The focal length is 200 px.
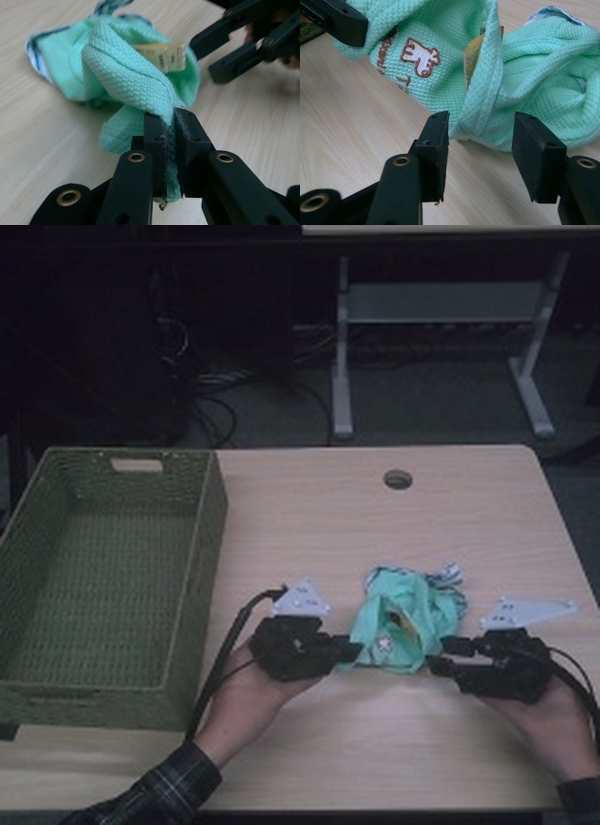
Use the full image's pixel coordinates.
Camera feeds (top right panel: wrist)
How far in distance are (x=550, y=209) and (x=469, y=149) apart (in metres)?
0.065

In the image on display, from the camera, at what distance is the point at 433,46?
0.134 m

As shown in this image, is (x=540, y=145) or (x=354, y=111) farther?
(x=354, y=111)

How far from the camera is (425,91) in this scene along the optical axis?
0.410ft

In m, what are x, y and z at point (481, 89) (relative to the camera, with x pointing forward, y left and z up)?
(0.089, -0.014, 0.010)

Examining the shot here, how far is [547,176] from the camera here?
0.067 meters

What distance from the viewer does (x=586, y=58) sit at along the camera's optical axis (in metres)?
0.118

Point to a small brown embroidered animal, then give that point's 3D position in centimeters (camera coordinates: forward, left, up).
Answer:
[420,56], at (13.4, 1.9, 3.6)

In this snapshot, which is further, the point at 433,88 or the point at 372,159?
the point at 372,159

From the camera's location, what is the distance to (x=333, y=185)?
0.529 ft

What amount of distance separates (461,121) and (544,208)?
0.265 feet

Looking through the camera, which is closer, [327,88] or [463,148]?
[463,148]

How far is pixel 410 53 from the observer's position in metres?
0.134

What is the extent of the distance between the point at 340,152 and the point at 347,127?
0.024m

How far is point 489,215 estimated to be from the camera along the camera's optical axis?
0.127 m

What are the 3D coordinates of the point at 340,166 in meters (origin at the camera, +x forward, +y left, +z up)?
(0.169, 0.088, -0.044)

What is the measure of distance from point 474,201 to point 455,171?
0.079 feet

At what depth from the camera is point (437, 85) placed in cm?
12.2
